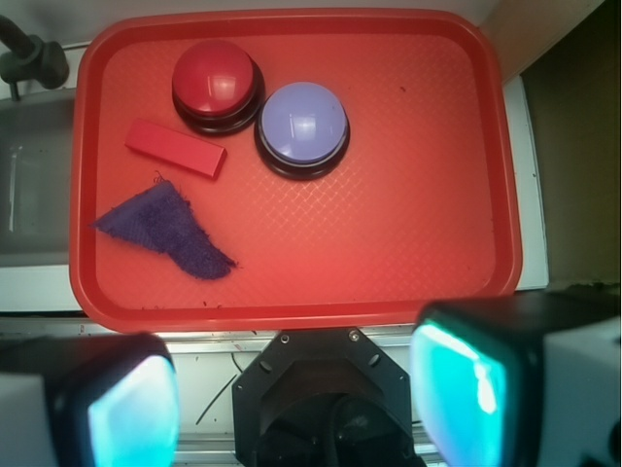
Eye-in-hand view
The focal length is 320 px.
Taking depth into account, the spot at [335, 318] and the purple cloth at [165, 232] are 164 mm apart.
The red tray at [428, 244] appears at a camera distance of 292 mm.
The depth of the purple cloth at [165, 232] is 274 mm.
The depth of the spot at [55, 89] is 307 mm.
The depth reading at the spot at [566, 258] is 280 mm.
